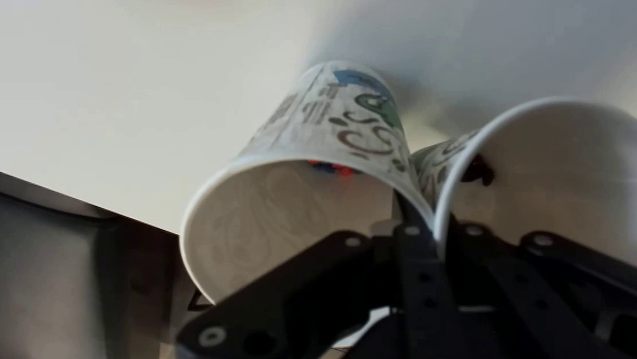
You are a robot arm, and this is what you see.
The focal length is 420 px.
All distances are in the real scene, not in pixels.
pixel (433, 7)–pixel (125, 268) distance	929 mm
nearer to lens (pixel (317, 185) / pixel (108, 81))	pixel (317, 185)
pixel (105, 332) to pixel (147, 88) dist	946 mm
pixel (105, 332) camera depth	1013 mm
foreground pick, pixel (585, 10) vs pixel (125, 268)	pixel (585, 10)
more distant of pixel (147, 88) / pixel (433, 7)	pixel (147, 88)
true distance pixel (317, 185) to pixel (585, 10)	149 mm
